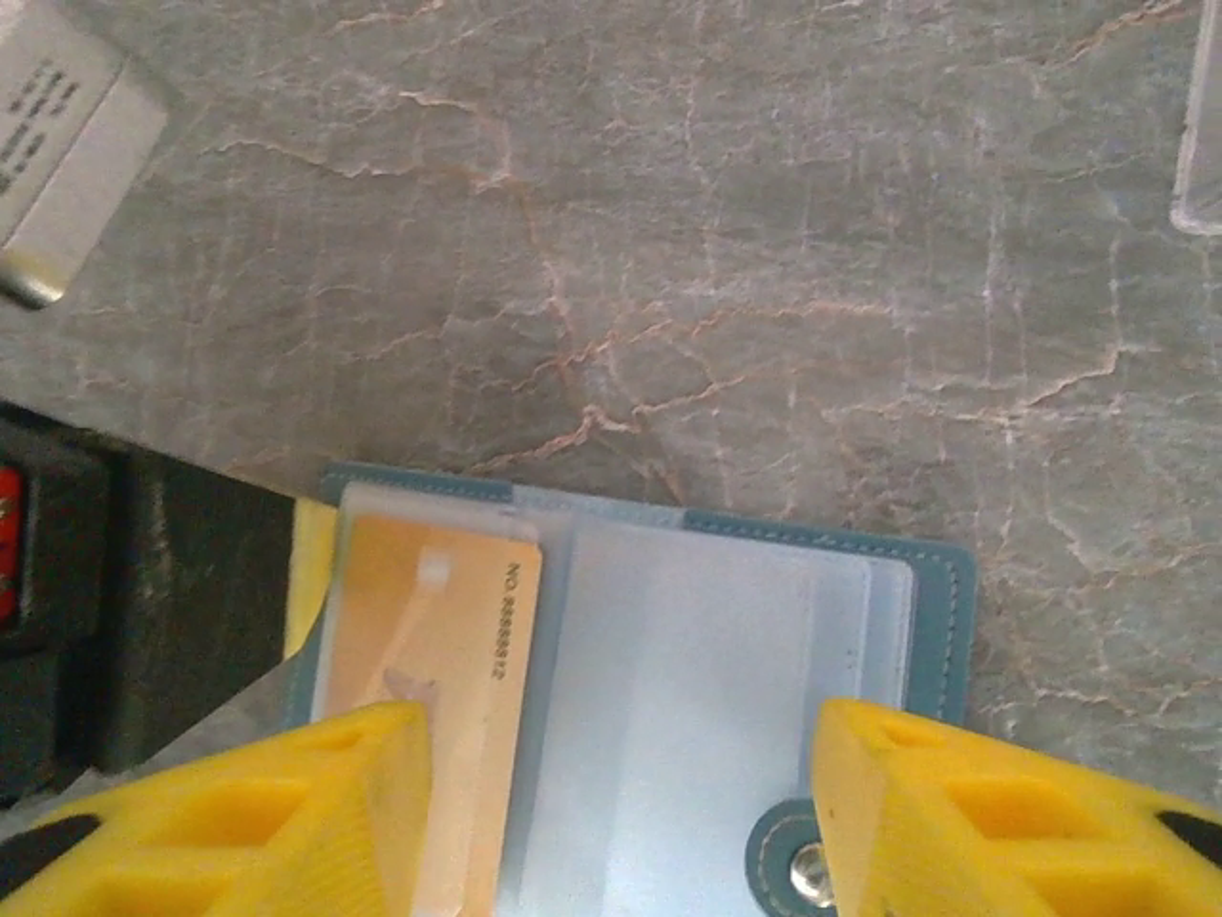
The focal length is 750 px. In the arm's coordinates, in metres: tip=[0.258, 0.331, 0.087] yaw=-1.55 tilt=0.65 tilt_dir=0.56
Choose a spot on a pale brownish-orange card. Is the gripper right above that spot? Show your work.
Pale brownish-orange card: pixel (434, 602)
Where the gripper would land: (737, 649)
Error right in the picture: about -0.067 m
Error up in the picture: about 0.008 m
Picture right, in the arm's axes = (cos(yaw), sin(yaw)) = (cos(-1.55), sin(-1.55)) = (0.021, -1.000)
Picture up, in the arm's axes = (-sin(yaw), cos(yaw)) = (1.000, 0.021)
Move = error right * picture right + error up * picture up = -0.067 * (0.021, -1.000) + 0.008 * (1.000, 0.021) = (0.007, 0.067) m
New position = tip + move = (0.258, 0.331) + (0.007, 0.067) = (0.265, 0.398) m
Length of the move = sqrt(0.007^2 + 0.067^2) = 0.067 m
Lined up (within 0.02 m)? 0.067 >= 0.02, so no
